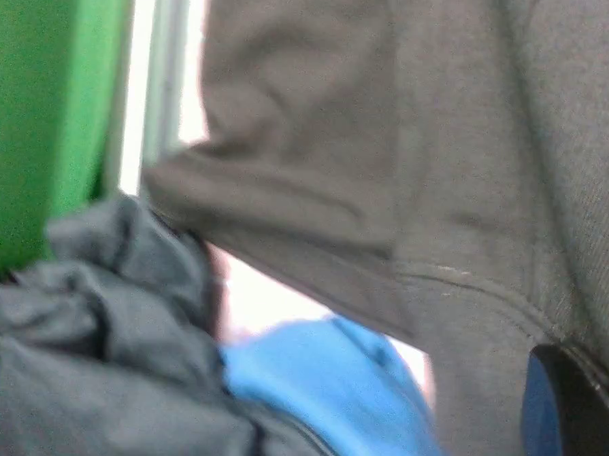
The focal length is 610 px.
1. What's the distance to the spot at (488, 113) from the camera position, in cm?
16.3 centimeters
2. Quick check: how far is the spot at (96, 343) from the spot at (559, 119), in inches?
6.4 inches
